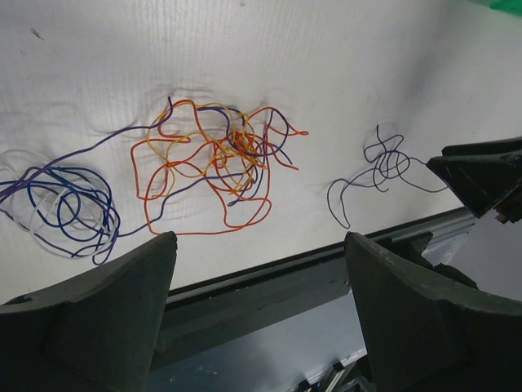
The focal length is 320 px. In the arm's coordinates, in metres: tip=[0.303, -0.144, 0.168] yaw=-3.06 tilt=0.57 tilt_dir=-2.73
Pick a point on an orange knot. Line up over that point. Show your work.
Orange knot: at (215, 160)
Spot straight below the gripper: (161, 114)
Offset right in the picture ≈ 0.040 m
Offset up in the picture ≈ -0.055 m
Picture right, in the arm's axes = (cos(yaw), sin(yaw)) = (cos(-3.06), sin(-3.06)) = (-0.997, -0.082)
Picture up, in the arm's axes = (-sin(yaw), cos(yaw)) = (0.082, -0.997)
Move = offset right × picture right + offset up × picture up = 0.040 × (-0.997, -0.082) + (-0.055) × (0.082, -0.997) = (-0.044, 0.052) m
New position = tip + move = (0.303, -0.144) + (-0.044, 0.052) = (0.259, -0.092) m
Distance to move = √((-0.044)² + 0.052²) = 0.068 m
Lined up to begin with (within 0.02 m)? 0.068 ≥ 0.02, so no
